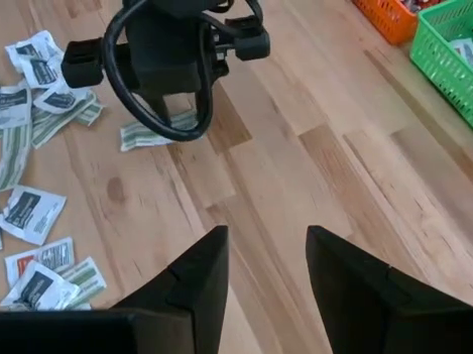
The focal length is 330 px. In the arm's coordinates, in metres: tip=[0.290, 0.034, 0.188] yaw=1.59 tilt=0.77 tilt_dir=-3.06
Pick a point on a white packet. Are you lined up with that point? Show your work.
White packet: pixel (29, 215)
Where the gripper would land if it went straight down: (267, 292)
Offset right in the picture ≈ -0.230 m
Offset up in the picture ≈ 0.070 m
Picture right, in the arm's axes = (cos(yaw), sin(yaw)) = (cos(1.59), sin(1.59)) = (-0.019, 1.000)
Picture up, in the arm's axes = (-sin(yaw), cos(yaw)) = (-1.000, -0.019)
Move = offset right · picture right + offset up · picture up = -0.230 · (-0.019, 1.000) + 0.070 · (-1.000, -0.019) = (-0.066, -0.231) m
New position = tip + move = (0.290, 0.034) + (-0.066, -0.231) = (0.224, -0.197) m
Distance to move = √((-0.066)² + (-0.231)²) = 0.240 m
Lined up (within 0.02 m)? 0.240 ≥ 0.02, so no
